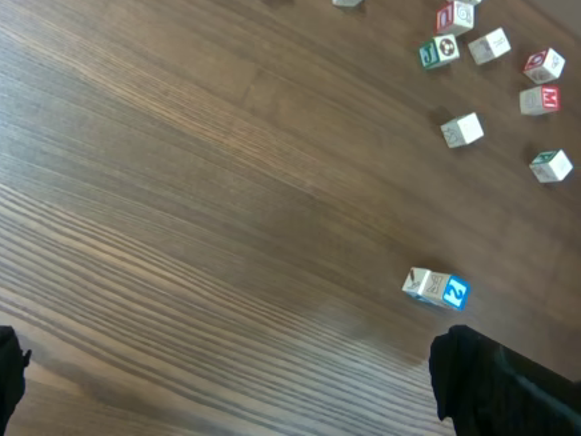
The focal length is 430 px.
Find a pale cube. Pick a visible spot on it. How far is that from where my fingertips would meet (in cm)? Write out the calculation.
Where the fingertips would meet: at (229, 350), depth ≈ 9.5 cm
Pale cube: at (551, 167), depth ≈ 54.6 cm
Ahead = object depth - fingertip depth = 54.6 - 9.5 = 45.1 cm
Right of the fingertips ≈ 40.6 cm
Down from the fingertips ≈ -7.2 cm
Distance = √(ahead² + right² + down²) = √(45.1² + 40.6² + (-7.2)²) = 61.1 cm
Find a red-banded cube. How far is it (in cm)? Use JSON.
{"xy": [540, 98], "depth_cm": 55.3}
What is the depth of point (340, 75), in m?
0.500
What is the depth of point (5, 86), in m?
0.398
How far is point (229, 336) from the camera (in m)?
0.439
